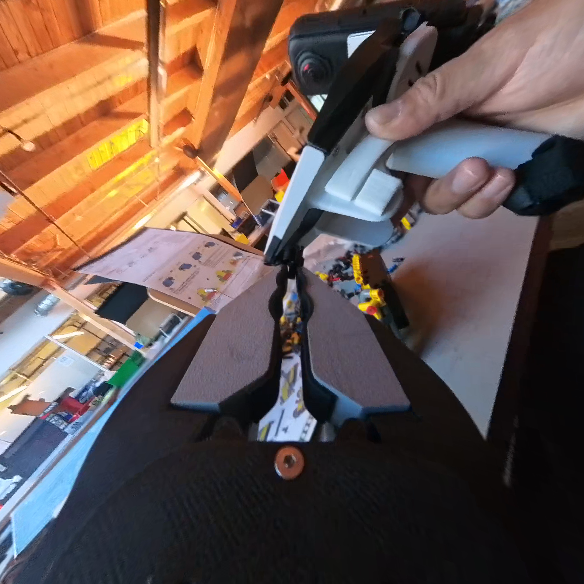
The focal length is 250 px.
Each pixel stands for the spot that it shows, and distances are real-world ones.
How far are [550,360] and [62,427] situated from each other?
2353 mm

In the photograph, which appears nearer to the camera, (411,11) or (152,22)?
(411,11)

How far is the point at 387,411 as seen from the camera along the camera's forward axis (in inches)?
2.50

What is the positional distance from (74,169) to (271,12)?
416.2cm

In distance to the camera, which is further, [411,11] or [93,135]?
[93,135]

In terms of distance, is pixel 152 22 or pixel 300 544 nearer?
pixel 300 544

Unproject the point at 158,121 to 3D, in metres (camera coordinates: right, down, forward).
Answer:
(-2.363, -3.028, 4.351)

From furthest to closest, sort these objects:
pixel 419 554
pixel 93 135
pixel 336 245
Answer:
pixel 93 135
pixel 336 245
pixel 419 554

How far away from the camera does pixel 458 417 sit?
6.2 cm

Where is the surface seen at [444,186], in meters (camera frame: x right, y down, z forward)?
(0.086, -0.059, 0.138)

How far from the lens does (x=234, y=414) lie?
65 mm

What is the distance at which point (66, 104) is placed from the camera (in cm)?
317.1

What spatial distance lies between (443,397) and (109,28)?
4822mm

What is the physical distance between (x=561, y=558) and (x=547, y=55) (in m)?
0.225

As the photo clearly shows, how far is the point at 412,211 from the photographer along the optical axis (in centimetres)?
42.0

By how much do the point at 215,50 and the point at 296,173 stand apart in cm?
591.9

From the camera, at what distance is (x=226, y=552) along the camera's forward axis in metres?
0.039

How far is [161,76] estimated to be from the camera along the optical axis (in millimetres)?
3561

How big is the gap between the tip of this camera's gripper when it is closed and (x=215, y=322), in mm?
72

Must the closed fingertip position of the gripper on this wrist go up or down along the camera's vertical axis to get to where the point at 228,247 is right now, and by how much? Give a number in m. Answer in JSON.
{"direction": "up", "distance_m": 0.131}

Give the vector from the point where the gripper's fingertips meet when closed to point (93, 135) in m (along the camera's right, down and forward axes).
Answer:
(-3.096, -2.427, 3.664)

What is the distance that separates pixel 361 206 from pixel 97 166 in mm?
6367

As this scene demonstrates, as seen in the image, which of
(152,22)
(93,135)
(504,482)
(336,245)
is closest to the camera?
(504,482)

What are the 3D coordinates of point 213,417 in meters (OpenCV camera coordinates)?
(-0.020, 0.032, 0.062)

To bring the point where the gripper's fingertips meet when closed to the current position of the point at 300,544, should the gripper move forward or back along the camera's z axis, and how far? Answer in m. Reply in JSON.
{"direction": "back", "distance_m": 0.112}

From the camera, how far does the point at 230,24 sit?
3750mm

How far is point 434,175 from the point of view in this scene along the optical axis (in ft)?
0.471
